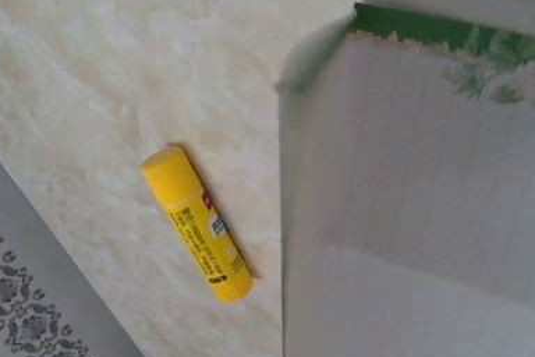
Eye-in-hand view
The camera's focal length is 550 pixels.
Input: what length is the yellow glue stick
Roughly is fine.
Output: 10 cm
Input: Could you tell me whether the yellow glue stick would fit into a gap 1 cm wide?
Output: nope
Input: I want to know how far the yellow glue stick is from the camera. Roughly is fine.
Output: 30 cm
